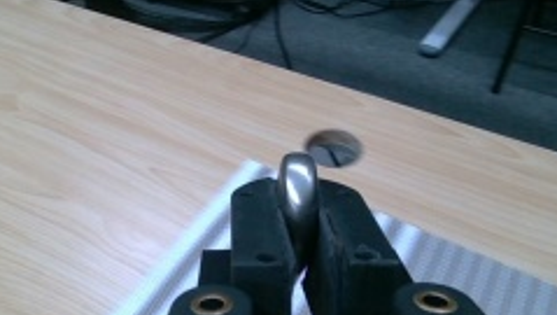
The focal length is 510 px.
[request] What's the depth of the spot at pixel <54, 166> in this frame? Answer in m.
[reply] 0.428 meters.
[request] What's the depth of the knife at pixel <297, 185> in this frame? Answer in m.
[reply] 0.096 meters.
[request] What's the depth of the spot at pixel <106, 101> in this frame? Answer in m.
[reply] 0.494 meters.
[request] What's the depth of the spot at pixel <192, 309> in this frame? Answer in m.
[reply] 0.066 meters.
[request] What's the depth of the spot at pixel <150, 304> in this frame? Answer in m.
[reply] 0.333 meters.
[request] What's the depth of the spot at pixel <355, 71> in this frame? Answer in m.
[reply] 1.656 meters.
